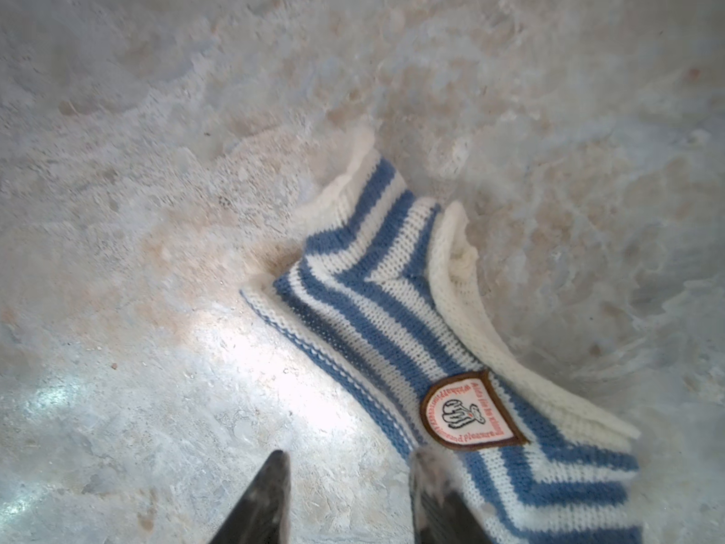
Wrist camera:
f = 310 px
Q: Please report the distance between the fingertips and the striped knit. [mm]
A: Around 56 mm, I'd say.
